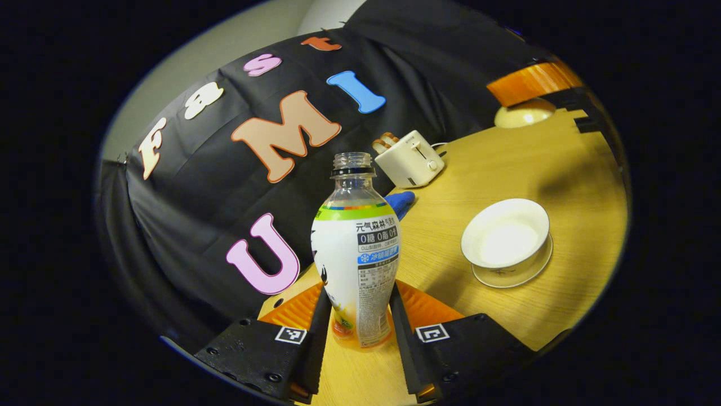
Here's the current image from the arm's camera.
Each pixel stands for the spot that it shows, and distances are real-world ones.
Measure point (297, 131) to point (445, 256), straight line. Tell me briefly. From point (297, 131) to point (445, 256) it is 65 cm.
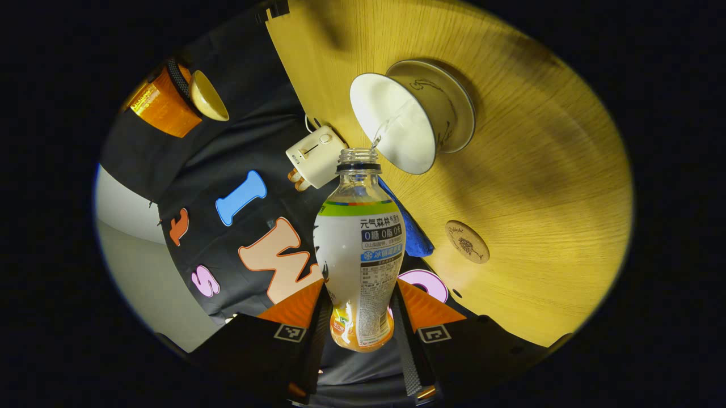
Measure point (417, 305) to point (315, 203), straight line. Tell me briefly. From point (417, 305) to point (315, 203) it is 61 cm.
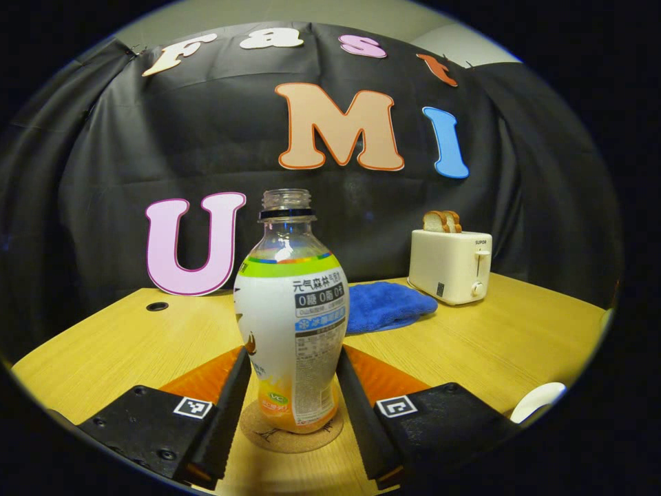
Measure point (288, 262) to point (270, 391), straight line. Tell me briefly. From point (288, 262) to point (270, 391) it is 9 cm.
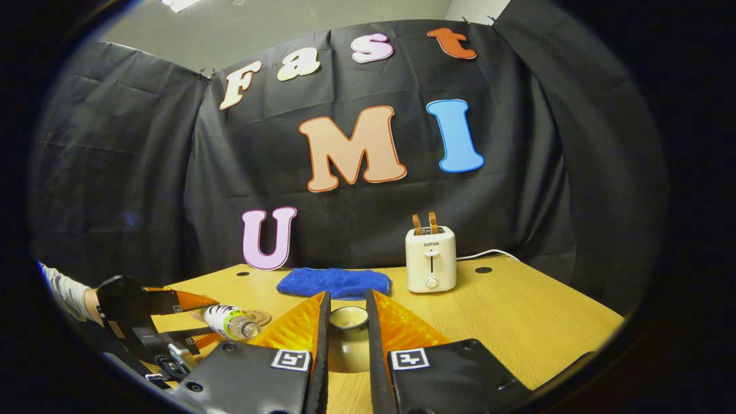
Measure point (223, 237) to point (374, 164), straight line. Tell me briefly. From point (223, 237) to point (374, 164) it is 85 cm.
